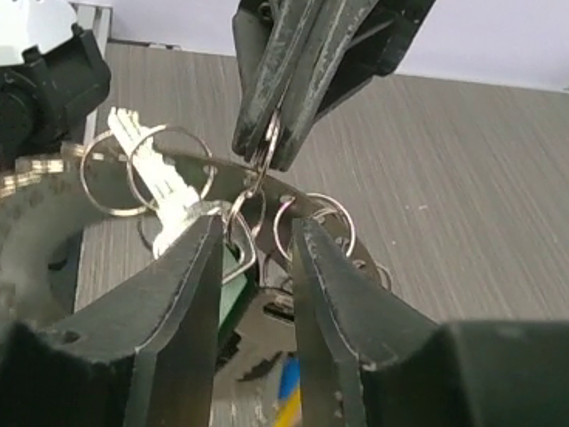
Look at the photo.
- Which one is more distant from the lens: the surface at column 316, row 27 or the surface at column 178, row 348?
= surface at column 316, row 27
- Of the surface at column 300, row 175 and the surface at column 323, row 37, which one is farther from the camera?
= surface at column 300, row 175
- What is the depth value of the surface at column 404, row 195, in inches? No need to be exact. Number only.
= 25
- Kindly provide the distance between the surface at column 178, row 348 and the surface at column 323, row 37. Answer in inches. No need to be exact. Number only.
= 4
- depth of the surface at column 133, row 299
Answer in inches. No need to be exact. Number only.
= 4
